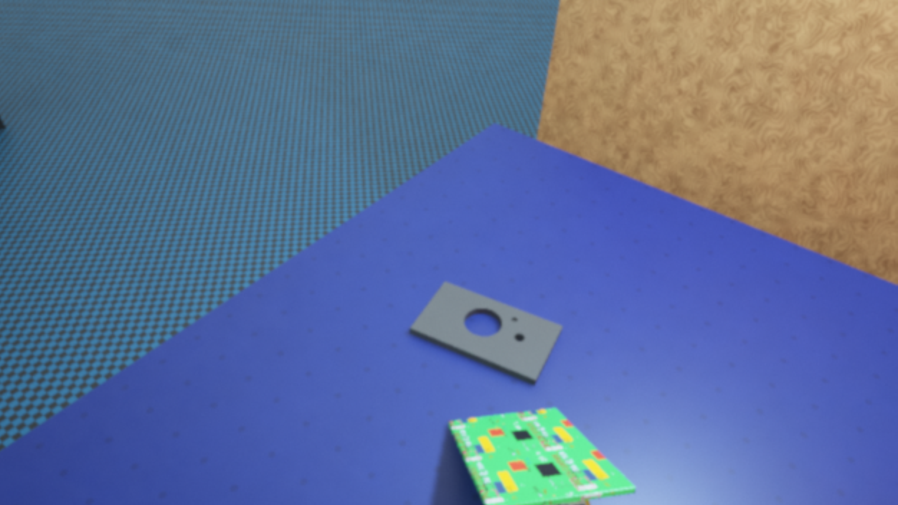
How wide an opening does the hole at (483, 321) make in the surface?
3.7 centimetres.
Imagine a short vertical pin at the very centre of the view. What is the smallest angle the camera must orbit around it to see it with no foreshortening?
41°.
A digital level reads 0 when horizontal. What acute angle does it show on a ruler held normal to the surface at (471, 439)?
54°.
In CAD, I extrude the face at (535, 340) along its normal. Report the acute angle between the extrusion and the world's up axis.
0°.
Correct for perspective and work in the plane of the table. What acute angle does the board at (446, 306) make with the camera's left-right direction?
27°.
